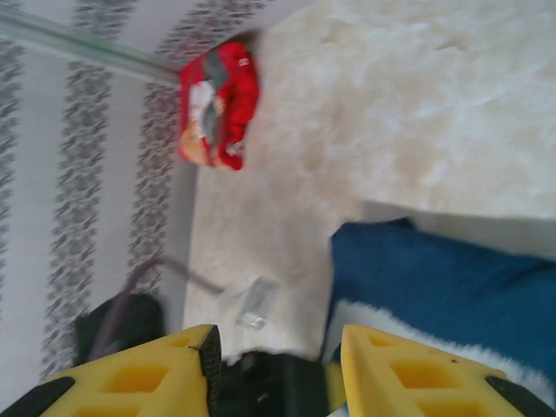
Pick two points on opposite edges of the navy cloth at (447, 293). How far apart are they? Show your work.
Real size ≈ 7.1 cm
Opposite edges: (436, 336), (461, 241)
Size in the image = √((461 - 436)² + (336 - 241)²) = 98 px
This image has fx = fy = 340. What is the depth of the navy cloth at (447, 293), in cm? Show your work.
Distance = focal length · real size / size in the image = 340 · 7.1 / 98 = 24.6 cm
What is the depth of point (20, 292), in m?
0.589
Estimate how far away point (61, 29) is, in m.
0.567
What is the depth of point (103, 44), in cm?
60.6
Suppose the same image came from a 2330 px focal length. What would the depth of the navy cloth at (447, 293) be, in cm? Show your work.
Distance = focal length · real size / size in the image = 2330 · 7.1 / 98 = 168.8 cm
